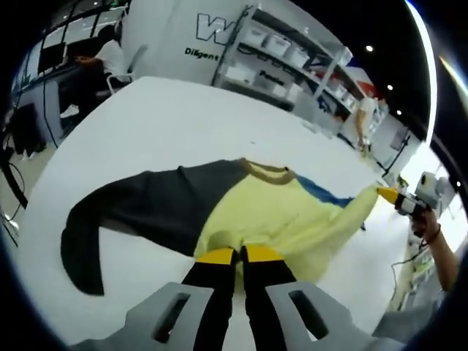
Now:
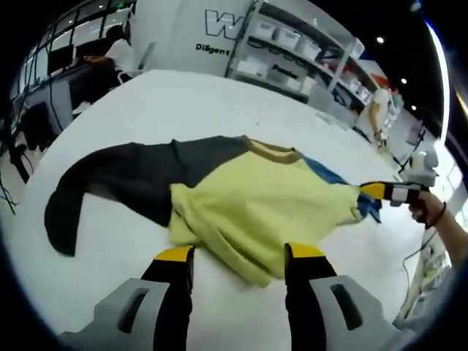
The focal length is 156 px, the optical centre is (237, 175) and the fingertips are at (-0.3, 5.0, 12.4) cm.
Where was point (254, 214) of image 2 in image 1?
[258, 241]
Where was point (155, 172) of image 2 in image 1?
[168, 204]
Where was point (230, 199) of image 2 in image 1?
[237, 227]
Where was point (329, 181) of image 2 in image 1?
[321, 200]
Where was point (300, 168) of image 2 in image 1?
[294, 188]
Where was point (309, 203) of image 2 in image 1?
[305, 224]
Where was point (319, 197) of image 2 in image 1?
[313, 217]
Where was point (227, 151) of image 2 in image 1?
[231, 176]
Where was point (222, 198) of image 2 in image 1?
[231, 228]
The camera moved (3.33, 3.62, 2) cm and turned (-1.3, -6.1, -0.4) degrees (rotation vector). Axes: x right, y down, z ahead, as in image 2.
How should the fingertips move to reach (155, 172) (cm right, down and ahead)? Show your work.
Match in image 1: (168, 204)
Lens distortion: too large to triangulate
Depth by eye ≈ 17.6 cm
Right of the camera ≈ -10.3 cm
Down from the camera ≈ -0.3 cm
Offset = (right, down, depth) - fingertips = (-10.3, -0.3, 17.6) - (-0.3, 5.0, 12.4) = (-10.0, -5.3, 5.2) cm
Between the fingers? no
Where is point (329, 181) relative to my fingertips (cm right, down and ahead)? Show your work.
Match in image 1: (321, 200)
Lens distortion: too large to triangulate
Depth by eye ≈ 29.0 cm
Right of the camera ≈ 19.7 cm
Down from the camera ≈ 1.4 cm
Offset = (right, down, depth) - fingertips = (19.7, 1.4, 29.0) - (-0.3, 5.0, 12.4) = (20.0, -3.6, 16.6) cm
Between the fingers? no
